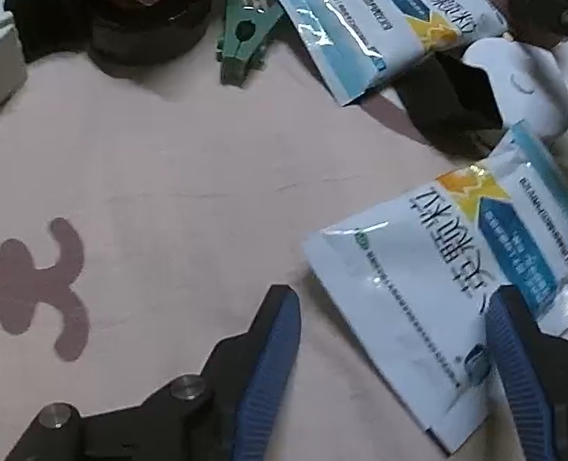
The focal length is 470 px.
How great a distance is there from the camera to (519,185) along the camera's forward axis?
0.13 metres

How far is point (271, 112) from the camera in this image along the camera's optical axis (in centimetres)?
14.8

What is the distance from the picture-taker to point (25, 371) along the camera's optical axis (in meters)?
0.10

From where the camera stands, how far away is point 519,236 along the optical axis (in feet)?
0.42

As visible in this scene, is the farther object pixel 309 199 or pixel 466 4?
pixel 466 4

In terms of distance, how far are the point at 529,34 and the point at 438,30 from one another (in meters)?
0.05

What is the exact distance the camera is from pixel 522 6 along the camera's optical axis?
157 millimetres

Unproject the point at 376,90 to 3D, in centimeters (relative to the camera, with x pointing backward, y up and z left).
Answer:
(-15.9, 5.0, -3.2)

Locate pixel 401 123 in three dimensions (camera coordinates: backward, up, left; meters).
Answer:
(-0.156, 0.037, -0.040)

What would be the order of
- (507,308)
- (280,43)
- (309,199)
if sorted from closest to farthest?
1. (507,308)
2. (309,199)
3. (280,43)

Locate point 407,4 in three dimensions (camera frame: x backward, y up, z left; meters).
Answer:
(-0.161, 0.087, -0.045)

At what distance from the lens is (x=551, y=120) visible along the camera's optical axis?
6.12 inches

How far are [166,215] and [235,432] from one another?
68 mm

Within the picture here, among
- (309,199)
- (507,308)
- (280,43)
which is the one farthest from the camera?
(280,43)

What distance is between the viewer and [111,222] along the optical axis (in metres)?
0.12

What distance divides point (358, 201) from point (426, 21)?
0.08 meters

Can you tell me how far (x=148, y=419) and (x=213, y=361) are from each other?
2.0 centimetres

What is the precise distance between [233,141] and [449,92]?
7.0cm

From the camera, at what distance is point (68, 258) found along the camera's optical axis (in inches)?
4.60

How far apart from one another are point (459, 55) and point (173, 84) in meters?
0.11

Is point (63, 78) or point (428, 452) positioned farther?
point (63, 78)

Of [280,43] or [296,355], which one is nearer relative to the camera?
[296,355]

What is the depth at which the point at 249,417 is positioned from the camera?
0.268 ft
